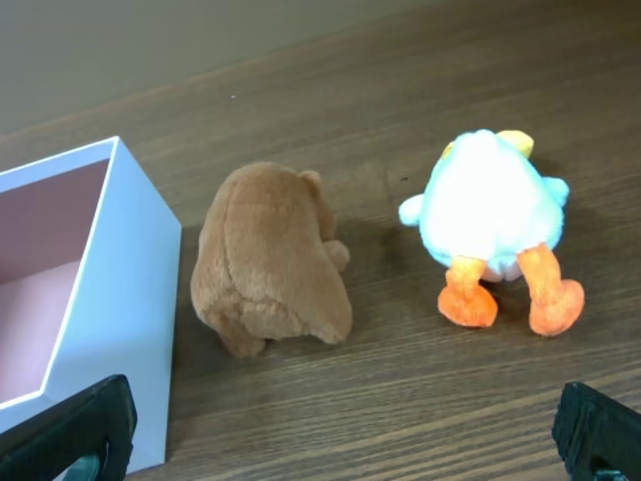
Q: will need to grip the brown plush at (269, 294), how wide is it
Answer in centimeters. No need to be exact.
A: Looks like 9cm.
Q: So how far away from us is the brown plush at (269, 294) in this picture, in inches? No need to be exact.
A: I'd say 8in.
